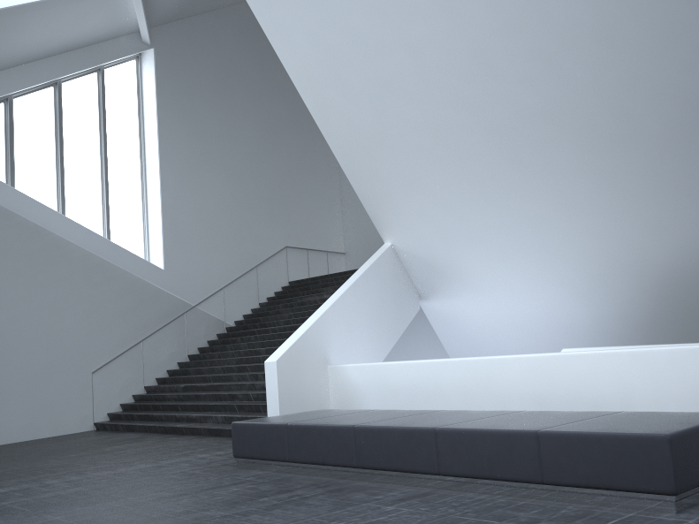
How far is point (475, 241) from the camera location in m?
15.8

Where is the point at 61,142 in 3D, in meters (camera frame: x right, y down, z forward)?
(-6.72, -2.79, 18.48)

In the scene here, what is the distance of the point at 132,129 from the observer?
20522 millimetres

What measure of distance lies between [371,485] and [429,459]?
2.55 feet

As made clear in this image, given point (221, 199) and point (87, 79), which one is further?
point (221, 199)

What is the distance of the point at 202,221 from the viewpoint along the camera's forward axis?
845 inches

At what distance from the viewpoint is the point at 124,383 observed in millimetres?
18542

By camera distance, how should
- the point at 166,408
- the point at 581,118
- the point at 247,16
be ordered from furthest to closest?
the point at 247,16 → the point at 166,408 → the point at 581,118

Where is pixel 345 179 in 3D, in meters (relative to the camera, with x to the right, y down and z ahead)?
(-0.12, -2.88, 27.38)

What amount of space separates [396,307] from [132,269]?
21.3ft

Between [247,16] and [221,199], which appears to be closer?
[221,199]

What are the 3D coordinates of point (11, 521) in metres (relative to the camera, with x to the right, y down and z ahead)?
(-3.16, 2.43, 7.48)

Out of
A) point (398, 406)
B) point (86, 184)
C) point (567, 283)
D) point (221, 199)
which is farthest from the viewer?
point (221, 199)

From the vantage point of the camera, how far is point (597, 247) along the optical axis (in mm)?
13517

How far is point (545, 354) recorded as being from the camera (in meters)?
10.9

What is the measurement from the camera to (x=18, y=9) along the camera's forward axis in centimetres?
1531

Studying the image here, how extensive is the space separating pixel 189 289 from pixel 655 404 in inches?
540

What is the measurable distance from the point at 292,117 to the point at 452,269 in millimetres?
10401

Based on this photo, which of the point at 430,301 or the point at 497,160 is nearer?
the point at 497,160

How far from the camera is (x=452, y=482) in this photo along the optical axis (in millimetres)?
7211

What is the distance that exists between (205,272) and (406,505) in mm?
15313

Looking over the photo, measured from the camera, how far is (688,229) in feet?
38.5

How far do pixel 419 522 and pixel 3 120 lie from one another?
1483 centimetres
